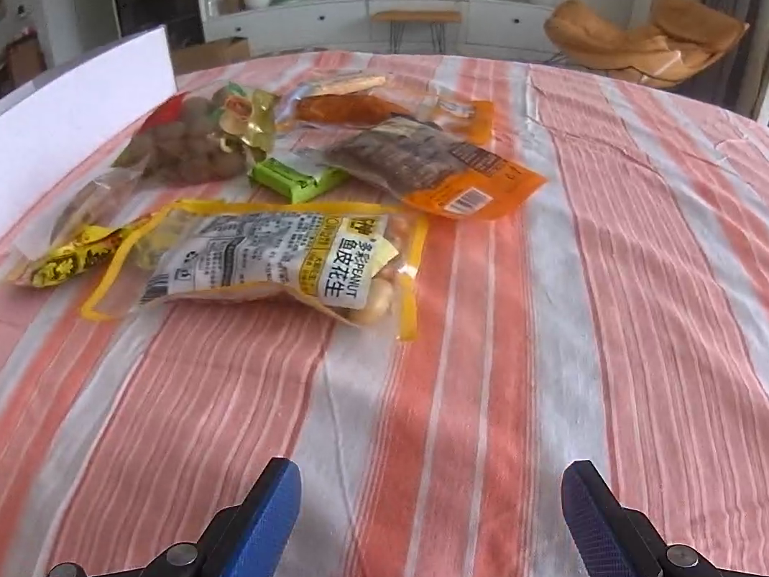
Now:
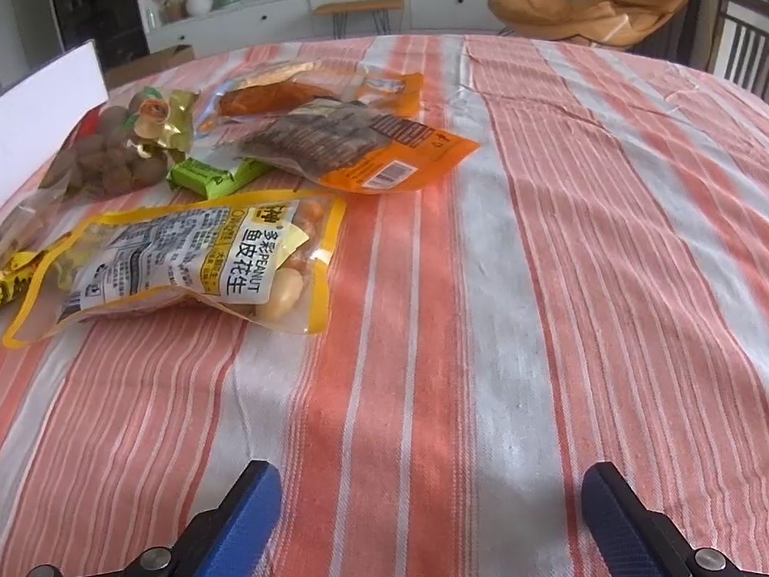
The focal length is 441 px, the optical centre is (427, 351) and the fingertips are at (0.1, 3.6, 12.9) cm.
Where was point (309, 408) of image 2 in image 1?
[398, 406]
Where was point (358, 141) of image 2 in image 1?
[439, 165]
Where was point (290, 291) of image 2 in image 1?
[384, 300]
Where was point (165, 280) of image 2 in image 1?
[262, 276]
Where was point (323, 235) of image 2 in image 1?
[410, 251]
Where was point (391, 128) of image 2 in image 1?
[468, 156]
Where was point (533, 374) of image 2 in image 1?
[590, 394]
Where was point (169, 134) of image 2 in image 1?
[252, 132]
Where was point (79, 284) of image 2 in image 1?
[166, 267]
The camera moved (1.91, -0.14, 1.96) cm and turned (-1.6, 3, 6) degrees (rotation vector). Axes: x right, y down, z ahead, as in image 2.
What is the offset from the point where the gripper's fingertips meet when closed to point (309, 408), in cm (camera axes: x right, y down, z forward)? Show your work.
In image 1: (398, 406)
Lens distortion: small
Corrected for the turn = (398, 406) rotated by (1.6, -3, -6) degrees = (380, 398)
Disparity in x = 380 - 309 = 71 px
Pixels from centre = 380 - 427 = -47 px
Depth = (focal length * move right - pixels from centre * move ahead) / disparity = (441 * 1.91 - (-47) * 1.96) / 71 = (842.31 - (-92.12)) / 71 = 934.43 / 71 = 13.2 cm
Right of the camera = (x - centre x) * depth / focal length = (309 - 427) * 13.2 / 441 = -3.5 cm
Down from the camera = (y - centre y) * depth / focal length = (408 - 351) * 13.2 / 441 = 1.7 cm
Offset = (right, down, depth) - fingertips = (-3.5, 1.7, 13.2) - (0.1, 3.6, 12.9) = (-3.6, -1.9, 0.3) cm
Between the fingers? maybe
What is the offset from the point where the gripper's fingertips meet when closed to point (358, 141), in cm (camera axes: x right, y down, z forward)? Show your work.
In image 1: (439, 165)
Lens distortion: too large to triangulate
Estimated depth: about 20.8 cm
Right of the camera: about -3.5 cm
Down from the camera: about -10.8 cm
Offset = (right, down, depth) - fingertips = (-3.5, -10.8, 20.8) - (0.1, 3.6, 12.9) = (-3.6, -14.4, 7.9) cm
Between the fingers? no
